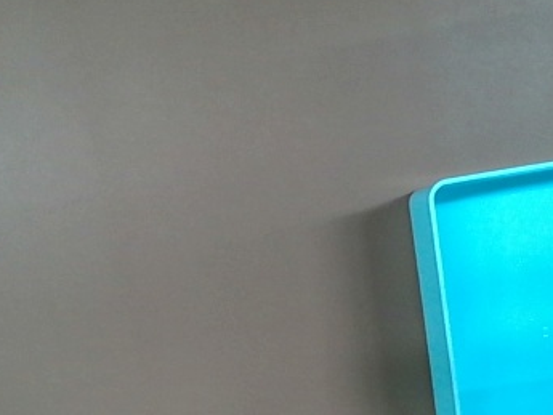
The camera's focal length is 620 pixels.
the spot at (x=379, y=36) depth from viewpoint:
57.9 cm
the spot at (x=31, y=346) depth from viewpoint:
57.2 cm
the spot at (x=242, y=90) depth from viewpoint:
57.4 cm
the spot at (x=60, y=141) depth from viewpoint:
56.7 cm
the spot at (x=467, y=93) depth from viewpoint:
58.5 cm
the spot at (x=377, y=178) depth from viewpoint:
58.4 cm
